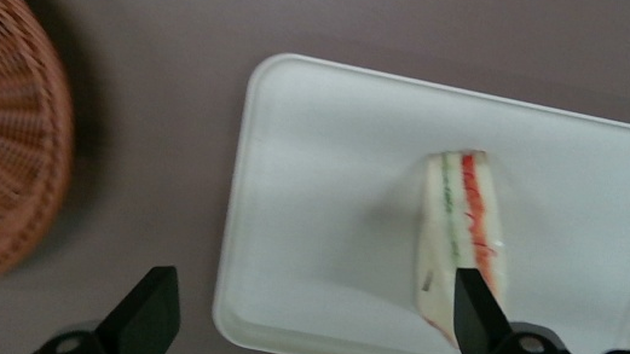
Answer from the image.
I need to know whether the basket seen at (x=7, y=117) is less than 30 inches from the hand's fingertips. yep
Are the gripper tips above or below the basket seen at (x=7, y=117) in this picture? below
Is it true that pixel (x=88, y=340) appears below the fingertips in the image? yep
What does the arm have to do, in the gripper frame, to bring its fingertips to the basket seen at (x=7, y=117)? 10.5 inches left; 0.8 inches up; 8.7 inches forward
